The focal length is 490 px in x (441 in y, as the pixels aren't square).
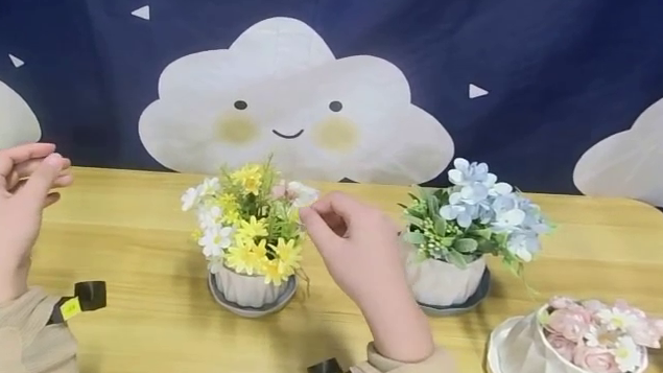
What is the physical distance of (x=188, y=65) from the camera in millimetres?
626

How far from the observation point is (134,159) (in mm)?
749

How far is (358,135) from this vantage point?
0.726 metres

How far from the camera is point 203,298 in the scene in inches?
22.93

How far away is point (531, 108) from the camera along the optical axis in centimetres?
69.2

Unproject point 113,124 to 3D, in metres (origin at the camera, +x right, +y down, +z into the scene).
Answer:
(-0.329, -0.104, 0.695)

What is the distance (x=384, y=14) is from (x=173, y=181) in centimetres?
42.0

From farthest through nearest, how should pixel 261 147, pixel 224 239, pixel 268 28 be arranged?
1. pixel 261 147
2. pixel 268 28
3. pixel 224 239

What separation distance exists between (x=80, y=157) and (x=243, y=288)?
0.409 meters

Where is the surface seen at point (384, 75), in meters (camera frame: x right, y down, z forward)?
(0.068, -0.161, 0.655)

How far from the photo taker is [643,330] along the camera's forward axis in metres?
0.489

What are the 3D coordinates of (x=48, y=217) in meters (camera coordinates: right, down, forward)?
(-0.428, 0.055, 0.688)

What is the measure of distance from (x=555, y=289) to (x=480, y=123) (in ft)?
0.812

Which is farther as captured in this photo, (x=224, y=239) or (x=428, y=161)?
(x=428, y=161)

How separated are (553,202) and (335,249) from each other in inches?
20.20

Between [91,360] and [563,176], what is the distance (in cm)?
68.3

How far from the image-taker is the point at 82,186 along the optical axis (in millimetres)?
744

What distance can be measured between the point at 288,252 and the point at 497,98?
37.7 cm

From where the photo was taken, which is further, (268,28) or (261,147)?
(261,147)

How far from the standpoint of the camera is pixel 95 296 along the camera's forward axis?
0.400 m

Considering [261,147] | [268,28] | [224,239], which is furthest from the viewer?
[261,147]

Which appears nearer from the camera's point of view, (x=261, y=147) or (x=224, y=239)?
(x=224, y=239)

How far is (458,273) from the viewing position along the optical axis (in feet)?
1.923
